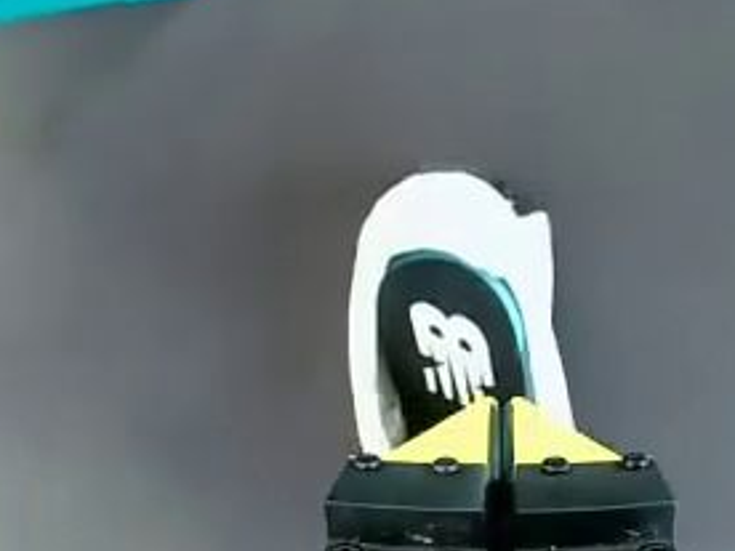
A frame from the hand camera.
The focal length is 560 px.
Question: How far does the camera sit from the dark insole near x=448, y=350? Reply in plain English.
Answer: Maybe 8.2in.

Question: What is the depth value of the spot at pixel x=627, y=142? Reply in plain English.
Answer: Close to 10.3in.

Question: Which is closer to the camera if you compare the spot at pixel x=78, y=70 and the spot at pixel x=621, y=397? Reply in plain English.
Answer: The spot at pixel x=621, y=397 is closer to the camera.

